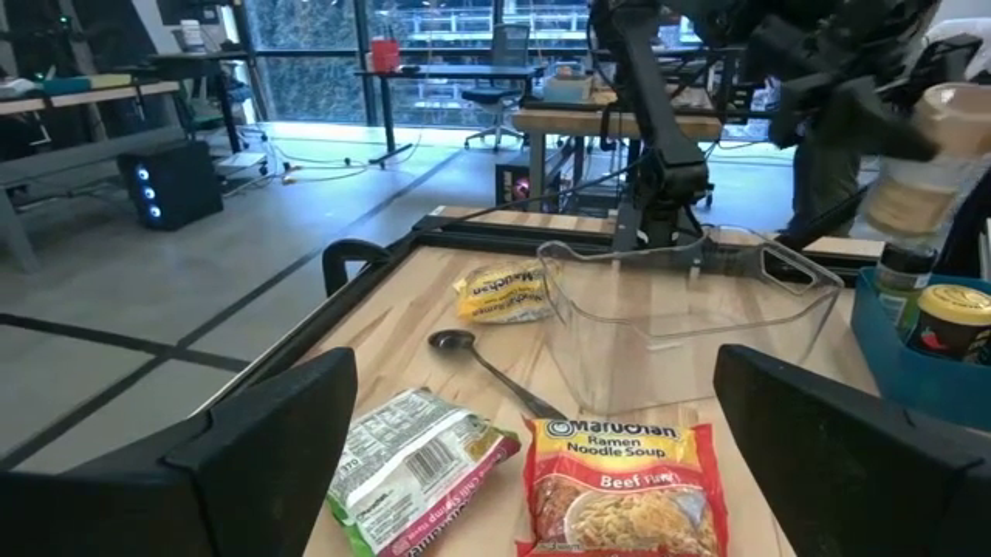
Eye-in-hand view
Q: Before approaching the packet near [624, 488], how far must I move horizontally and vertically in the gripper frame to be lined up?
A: 7.2 centimetres to the right; 18.3 centimetres down
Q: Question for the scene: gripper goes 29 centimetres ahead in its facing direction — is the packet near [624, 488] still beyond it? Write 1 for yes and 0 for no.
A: 0
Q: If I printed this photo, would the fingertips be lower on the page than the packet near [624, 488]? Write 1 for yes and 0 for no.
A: 0
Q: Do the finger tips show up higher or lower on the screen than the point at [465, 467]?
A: higher
